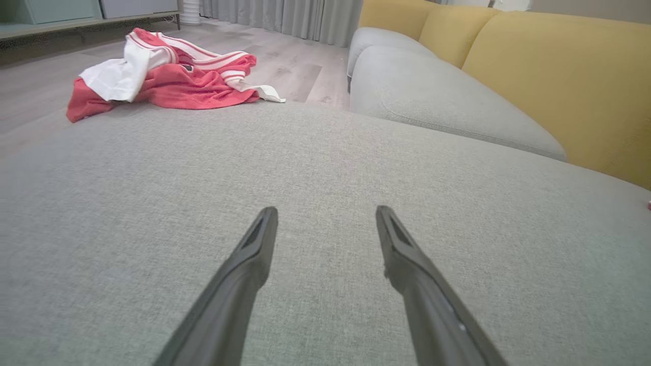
Between the spot at pixel (141, 129) and the spot at pixel (66, 266), the one lying at greater depth is the spot at pixel (141, 129).
The distance between the camera and the spot at pixel (127, 87) comes out to three hundred ten millimetres.
From the viewpoint of this photo, the spot at pixel (73, 140) is two hundred fifty-eight millimetres away.
